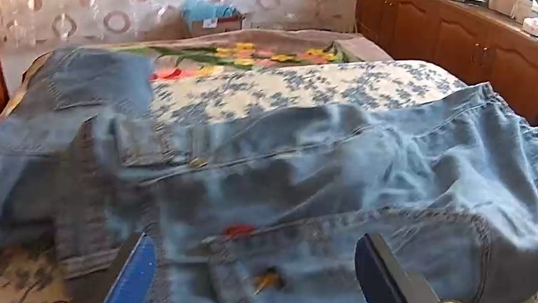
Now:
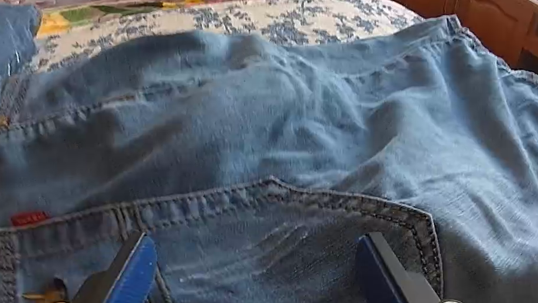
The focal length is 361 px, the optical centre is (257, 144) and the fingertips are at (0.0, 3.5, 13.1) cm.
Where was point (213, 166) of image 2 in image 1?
[360, 196]
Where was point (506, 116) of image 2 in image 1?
[524, 165]
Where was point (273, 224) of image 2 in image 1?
[396, 228]
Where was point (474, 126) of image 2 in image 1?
[501, 173]
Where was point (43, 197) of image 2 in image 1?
[244, 216]
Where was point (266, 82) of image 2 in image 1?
[376, 144]
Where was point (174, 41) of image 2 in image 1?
[313, 113]
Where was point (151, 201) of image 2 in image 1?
[326, 218]
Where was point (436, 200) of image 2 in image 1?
[483, 215]
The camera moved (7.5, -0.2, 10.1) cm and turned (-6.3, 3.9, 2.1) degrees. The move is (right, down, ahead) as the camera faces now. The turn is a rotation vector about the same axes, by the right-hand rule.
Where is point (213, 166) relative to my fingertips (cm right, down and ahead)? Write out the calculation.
Same point in image 1: (360, 196)
Lens distortion: small
Without the rotation = (360, 196) rotated by (6.3, -3.9, -2.1) degrees = (334, 152)
Shift in x = 334 - 213 = 121 px
Pixels from centre = 334 - 257 = 77 px
Depth = (focal length × move right - pixels from centre × move ahead) / shift = (361 × 7.5 - 77 × 10.1) / 121 = (2707.5 - 777.7) / 121 = 1929.8 / 121 = 15.9 cm
Right of the camera = (x - centre x) × depth / focal length = (213 - 257) × 15.9 / 361 = -1.9 cm
Down from the camera = (y - centre y) × depth / focal length = (166 - 144) × 15.9 / 361 = 1.0 cm
Offset = (right, down, depth) - fingertips = (-1.9, 1.0, 15.9) - (0.0, 3.5, 13.1) = (-1.9, -2.5, 2.8) cm
Between the fingers? no
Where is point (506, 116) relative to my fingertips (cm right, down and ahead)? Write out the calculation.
Same point in image 1: (524, 165)
Lens distortion: too large to triangulate
Depth ≈ 22.8 cm
Right of the camera ≈ 19.1 cm
Down from the camera ≈ -2.2 cm
Offset = (right, down, depth) - fingertips = (19.1, -2.2, 22.8) - (0.0, 3.5, 13.1) = (19.1, -5.7, 9.7) cm
Between the fingers? no
